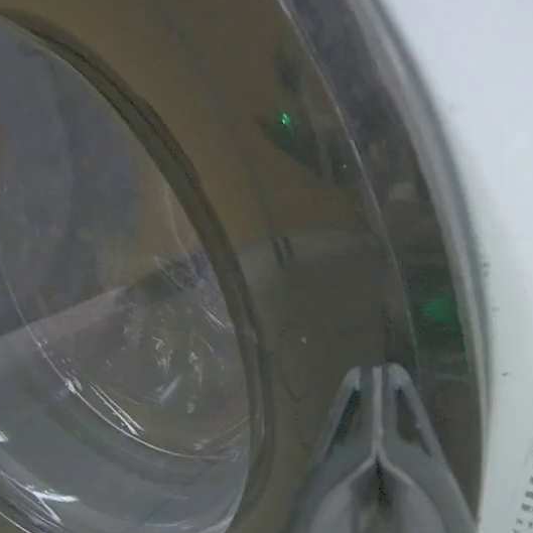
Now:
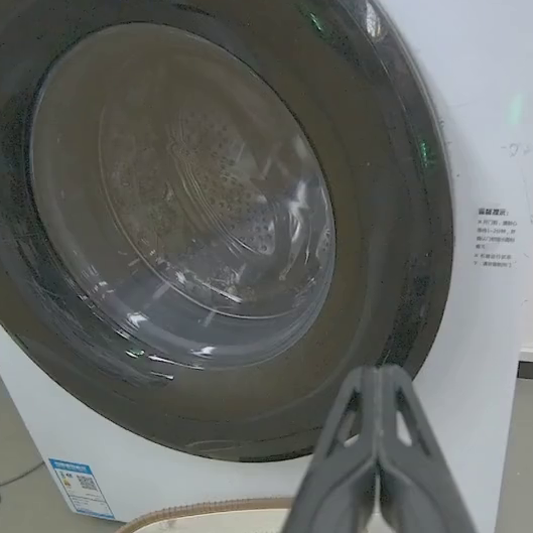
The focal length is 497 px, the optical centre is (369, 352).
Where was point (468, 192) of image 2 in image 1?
[520, 409]
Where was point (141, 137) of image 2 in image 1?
out of view
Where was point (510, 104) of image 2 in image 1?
out of view
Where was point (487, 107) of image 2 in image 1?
out of view
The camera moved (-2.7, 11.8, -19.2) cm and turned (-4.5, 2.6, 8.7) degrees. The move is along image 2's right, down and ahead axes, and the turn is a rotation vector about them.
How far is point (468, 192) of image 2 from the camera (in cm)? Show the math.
Same point in image 1: (520, 409)
Lens distortion: small
With the camera's turn undone = (520, 409) rotated by (4.5, -2.6, -8.7) degrees = (499, 348)
Shift in y = 348 - 192 = 156 px
Pixels from centre = 348 - 352 = -4 px
Depth = (focal length * move down - pixels from centre * move ahead) / shift = (497 * 11.8 - (-4) * (-19.2)) / 156 = (5864.6 - 76.8) / 156 = 5787.8 / 156 = 37.1 cm
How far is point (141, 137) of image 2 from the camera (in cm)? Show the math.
Same point in image 1: out of view, so can't triangulate
Depth ≈ 45.1 cm
